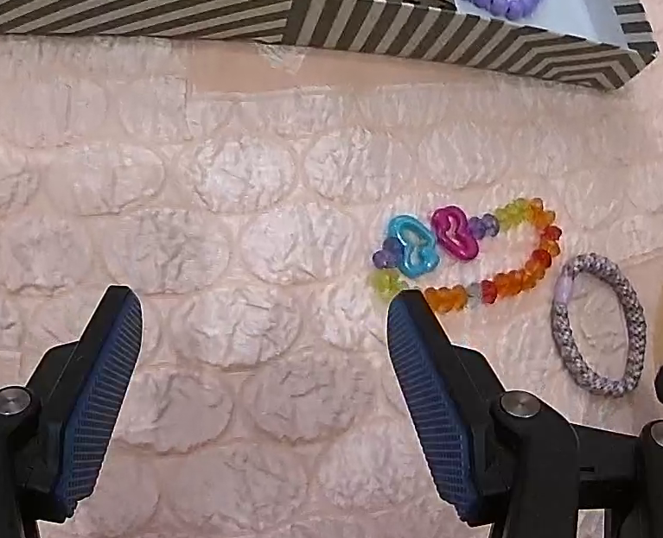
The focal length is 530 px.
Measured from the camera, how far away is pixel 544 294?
0.206 meters

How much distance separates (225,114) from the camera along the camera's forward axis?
187mm

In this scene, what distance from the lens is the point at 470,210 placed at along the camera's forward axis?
0.674 ft

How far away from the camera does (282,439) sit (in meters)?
0.169

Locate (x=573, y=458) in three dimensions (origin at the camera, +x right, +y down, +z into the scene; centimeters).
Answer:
(3.8, 3.0, 7.3)

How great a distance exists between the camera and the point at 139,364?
164mm

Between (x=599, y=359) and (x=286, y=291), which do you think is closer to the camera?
(x=286, y=291)

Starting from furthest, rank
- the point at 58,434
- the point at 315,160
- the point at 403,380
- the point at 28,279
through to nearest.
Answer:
the point at 315,160 > the point at 28,279 > the point at 403,380 > the point at 58,434

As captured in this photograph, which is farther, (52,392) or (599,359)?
(599,359)

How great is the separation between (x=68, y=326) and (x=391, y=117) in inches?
5.60

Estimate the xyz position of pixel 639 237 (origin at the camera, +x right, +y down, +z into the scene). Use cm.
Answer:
(14.9, -0.9, 22.7)

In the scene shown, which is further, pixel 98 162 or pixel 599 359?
pixel 599 359

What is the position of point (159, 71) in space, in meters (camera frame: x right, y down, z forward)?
(-0.064, -0.074, 0.184)

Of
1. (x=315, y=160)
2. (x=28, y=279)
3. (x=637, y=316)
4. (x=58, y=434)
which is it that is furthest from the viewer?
(x=637, y=316)

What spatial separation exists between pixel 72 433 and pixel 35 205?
0.119 meters

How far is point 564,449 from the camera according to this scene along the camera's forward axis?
7.5 centimetres

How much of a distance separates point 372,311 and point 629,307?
0.407 feet

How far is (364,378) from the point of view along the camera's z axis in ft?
0.591

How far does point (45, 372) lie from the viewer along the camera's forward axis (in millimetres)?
85

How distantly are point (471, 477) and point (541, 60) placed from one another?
7.60 inches

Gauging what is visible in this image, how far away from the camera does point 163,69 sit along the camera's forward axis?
18.4 centimetres

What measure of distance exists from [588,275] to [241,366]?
150mm

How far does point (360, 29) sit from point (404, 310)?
12.2 centimetres
